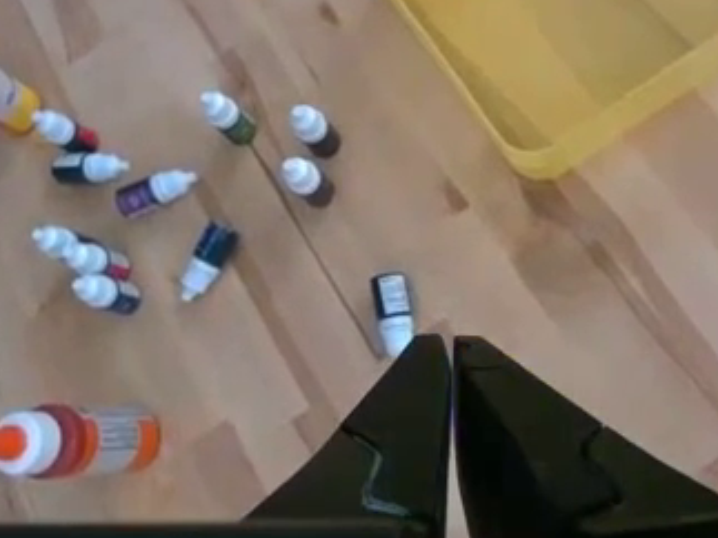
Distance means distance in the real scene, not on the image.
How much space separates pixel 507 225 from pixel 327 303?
10.7 cm

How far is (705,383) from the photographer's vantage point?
1.121 feet

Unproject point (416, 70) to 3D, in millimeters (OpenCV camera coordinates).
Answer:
(34, -116, 418)

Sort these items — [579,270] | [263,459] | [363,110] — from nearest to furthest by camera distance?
[579,270]
[263,459]
[363,110]

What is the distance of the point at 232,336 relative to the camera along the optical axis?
41.5 centimetres

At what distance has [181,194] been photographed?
44.3cm

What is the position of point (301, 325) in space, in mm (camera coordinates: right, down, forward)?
(-32, 31, 405)

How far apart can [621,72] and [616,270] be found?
11.0 cm

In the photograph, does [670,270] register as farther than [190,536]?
Yes

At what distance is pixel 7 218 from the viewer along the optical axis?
475mm

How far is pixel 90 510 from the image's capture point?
416 millimetres

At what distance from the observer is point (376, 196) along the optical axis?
0.408 meters

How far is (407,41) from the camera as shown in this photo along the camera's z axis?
1.390 feet

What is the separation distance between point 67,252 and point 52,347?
72 millimetres

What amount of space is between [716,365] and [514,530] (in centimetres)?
30.8

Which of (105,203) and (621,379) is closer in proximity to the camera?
(621,379)

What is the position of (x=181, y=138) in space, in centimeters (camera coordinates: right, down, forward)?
(-11.0, -8.1, 45.2)

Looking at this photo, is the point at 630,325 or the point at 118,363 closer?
the point at 630,325

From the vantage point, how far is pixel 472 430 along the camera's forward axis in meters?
0.093

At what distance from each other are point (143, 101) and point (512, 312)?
0.269m

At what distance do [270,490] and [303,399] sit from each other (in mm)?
51

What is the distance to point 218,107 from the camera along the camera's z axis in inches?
15.90

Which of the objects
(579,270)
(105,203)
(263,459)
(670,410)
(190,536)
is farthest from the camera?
(105,203)
